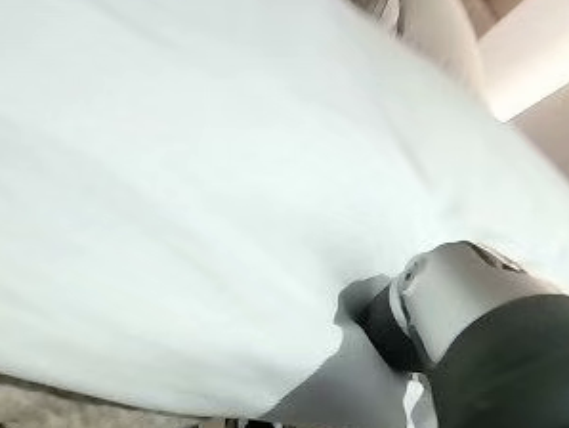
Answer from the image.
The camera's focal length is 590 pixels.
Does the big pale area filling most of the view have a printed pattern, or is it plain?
It is plain, with only soft, blurry streaks and shading.
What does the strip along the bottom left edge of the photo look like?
It is a grayish-beige, mottled surface.
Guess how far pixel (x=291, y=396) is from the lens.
11.4cm
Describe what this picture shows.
A blurry close-up shows a large, plain white sheet-like thing, with a gray and black mechanical part at the lower right and beige and brownish shapes in the upper right corner.
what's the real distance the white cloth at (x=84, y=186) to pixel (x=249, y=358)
4.2cm
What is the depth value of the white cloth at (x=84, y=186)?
10.3cm
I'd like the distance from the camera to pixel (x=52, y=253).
10.0cm
